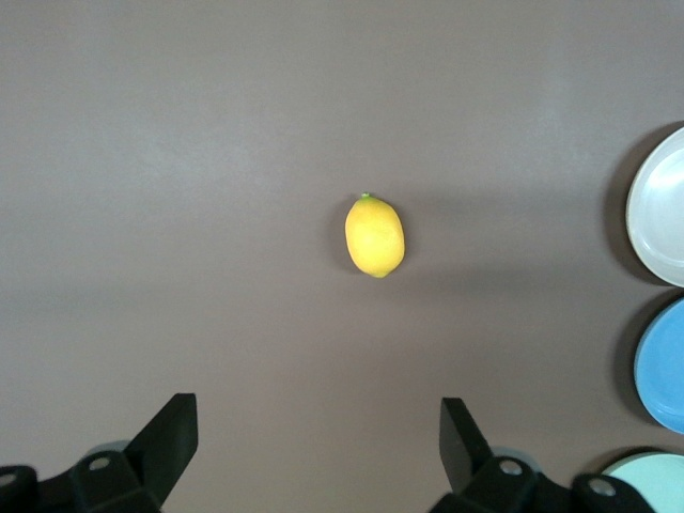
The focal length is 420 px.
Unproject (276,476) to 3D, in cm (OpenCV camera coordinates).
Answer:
(-9.2, 28.6, 54.7)

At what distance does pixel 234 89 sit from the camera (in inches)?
17.98

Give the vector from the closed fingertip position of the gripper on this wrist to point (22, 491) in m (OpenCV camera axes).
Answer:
(-0.065, -0.008, -0.067)

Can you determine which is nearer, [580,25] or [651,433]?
[580,25]

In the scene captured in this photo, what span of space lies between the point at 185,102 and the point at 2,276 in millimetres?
302

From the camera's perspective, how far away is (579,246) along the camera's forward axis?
0.500 metres

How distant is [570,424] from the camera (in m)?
0.544

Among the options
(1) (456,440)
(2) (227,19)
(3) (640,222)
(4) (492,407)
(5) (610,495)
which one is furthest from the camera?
(4) (492,407)

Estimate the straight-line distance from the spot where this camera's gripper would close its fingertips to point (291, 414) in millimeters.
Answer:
395

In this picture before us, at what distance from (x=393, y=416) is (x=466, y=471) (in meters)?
0.443

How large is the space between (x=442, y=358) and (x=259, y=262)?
25.8 cm

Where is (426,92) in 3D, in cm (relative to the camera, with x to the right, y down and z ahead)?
(9.2, -18.9, 46.3)

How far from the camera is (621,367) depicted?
0.531 meters

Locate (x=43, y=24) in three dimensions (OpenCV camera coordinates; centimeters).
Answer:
(-32.2, -25.3, 43.9)

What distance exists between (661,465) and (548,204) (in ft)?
1.257

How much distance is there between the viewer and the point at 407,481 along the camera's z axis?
1.813 ft

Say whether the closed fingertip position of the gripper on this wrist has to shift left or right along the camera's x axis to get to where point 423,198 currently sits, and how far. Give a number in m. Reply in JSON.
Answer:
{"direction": "right", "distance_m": 0.102}

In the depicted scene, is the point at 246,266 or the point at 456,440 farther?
the point at 246,266

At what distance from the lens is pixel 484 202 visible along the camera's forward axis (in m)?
0.488

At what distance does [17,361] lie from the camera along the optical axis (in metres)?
0.507

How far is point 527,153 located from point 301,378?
384mm

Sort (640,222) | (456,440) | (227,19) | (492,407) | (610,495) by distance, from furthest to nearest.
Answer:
1. (492,407)
2. (640,222)
3. (227,19)
4. (456,440)
5. (610,495)

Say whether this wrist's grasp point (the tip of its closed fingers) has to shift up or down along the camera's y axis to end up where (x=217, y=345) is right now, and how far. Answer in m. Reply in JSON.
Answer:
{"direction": "down", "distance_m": 0.042}

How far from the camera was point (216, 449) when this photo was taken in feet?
1.763

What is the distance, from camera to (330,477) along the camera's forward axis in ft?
1.800

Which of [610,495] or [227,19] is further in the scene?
[227,19]

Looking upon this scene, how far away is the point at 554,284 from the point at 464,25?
32.0 cm
